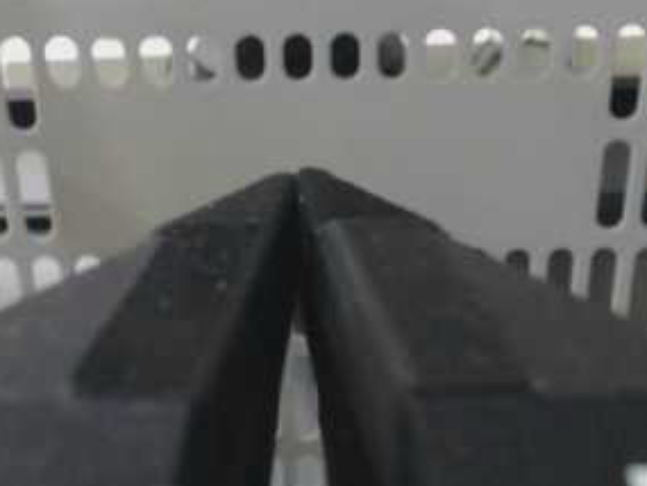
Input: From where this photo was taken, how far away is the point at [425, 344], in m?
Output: Depth: 0.101 meters.
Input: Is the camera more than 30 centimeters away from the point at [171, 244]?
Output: No.
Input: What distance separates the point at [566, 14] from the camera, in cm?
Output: Somewhere near 46.8 centimeters.
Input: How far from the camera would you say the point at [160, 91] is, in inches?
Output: About 19.1 inches from the camera.
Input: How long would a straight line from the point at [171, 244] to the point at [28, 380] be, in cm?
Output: Somewhere around 3.4 centimeters.
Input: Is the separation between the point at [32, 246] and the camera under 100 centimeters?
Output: Yes.
